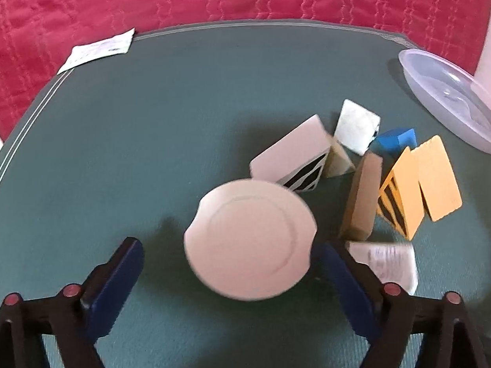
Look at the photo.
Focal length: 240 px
Query: Which object, the blue block at (395, 139) or the round white lid-like disc, has more distance to the camera?
Result: blue block
Query: the white paper or the white striped block at (291, 159) nearer to camera
Result: white striped block
Query: Measured side to side, is the round white lid-like disc larger than 6 inches? Write 1 for yes and 0 for no.
Result: 0
Query: Give me the depth of the brown block at (362, 198). In inches, please. Digits only.
Result: 4.8
